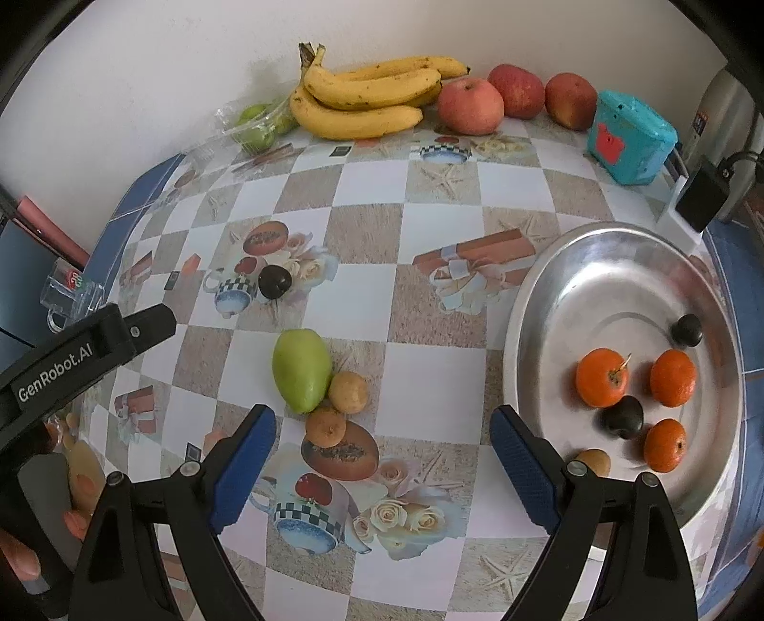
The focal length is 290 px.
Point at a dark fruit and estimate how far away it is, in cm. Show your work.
Location: (274, 282)
Edges: (264, 297), (283, 267)
Span in the image = √((283 − 264)² + (297 − 267)²) = 36 px
True span ≈ 2.7 cm
Depth = focal length × true span / span in the image = 290 × 2.7 / 36 = 21.8 cm
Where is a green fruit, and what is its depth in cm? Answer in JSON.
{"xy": [300, 370], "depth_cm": 16.5}
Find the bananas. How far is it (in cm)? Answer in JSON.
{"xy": [367, 100], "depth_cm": 24.1}
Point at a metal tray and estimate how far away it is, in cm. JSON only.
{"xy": [573, 267], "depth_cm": 16.9}
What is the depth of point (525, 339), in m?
0.154
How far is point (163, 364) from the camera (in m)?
0.233
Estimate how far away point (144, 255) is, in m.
0.306
